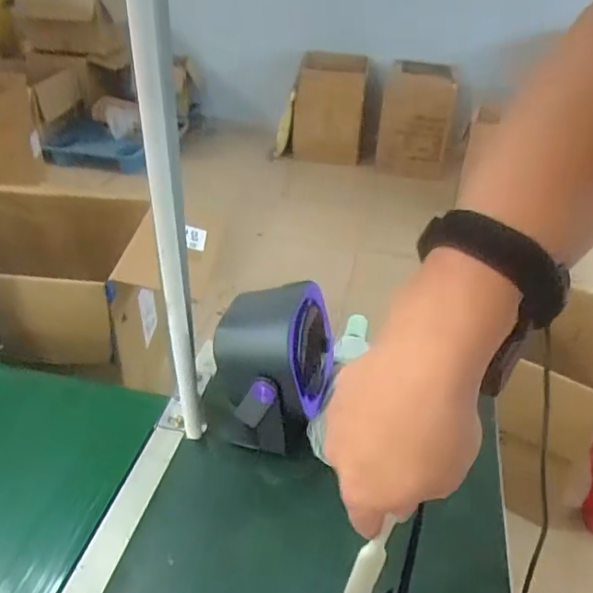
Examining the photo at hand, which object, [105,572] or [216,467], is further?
[216,467]

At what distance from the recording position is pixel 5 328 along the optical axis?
39.26 inches

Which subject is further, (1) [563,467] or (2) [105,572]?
(1) [563,467]

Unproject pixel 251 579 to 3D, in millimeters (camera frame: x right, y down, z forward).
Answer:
(-46, 294, 566)

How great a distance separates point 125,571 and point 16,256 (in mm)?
1016

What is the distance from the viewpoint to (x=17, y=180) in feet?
7.350

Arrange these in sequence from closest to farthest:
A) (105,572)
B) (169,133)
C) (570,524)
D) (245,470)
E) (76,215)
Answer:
1. (169,133)
2. (105,572)
3. (245,470)
4. (76,215)
5. (570,524)

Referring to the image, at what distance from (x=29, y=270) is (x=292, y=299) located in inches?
38.52

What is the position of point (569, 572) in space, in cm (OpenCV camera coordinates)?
(68.4, 69.1, 136.6)

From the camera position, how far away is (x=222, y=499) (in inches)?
24.71

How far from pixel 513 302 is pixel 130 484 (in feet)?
1.727

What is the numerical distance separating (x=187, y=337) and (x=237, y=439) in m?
0.160

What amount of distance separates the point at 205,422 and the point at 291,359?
16.8 cm

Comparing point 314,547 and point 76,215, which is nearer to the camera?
point 314,547

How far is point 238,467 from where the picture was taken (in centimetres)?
66.0

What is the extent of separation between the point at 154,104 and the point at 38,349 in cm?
72.8

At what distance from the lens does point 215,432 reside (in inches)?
27.50

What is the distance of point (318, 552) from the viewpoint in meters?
0.582

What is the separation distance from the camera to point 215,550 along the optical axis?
0.582 metres

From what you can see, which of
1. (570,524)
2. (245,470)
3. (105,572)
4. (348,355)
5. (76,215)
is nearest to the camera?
(105,572)

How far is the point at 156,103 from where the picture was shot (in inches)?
18.31

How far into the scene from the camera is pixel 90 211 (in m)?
1.304

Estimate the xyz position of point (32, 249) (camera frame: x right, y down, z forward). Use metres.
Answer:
(-0.653, -0.115, 1.349)
